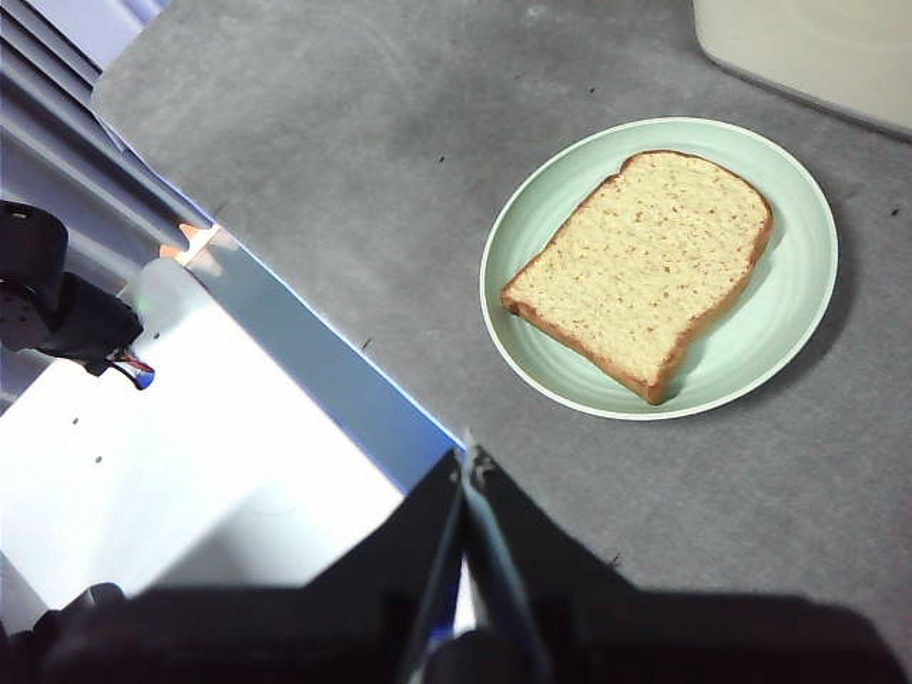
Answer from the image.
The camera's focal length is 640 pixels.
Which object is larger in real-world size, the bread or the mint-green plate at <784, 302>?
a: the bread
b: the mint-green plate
b: the mint-green plate

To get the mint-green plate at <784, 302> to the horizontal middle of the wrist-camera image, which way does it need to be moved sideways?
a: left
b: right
a: left

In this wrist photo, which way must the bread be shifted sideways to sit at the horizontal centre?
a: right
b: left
b: left

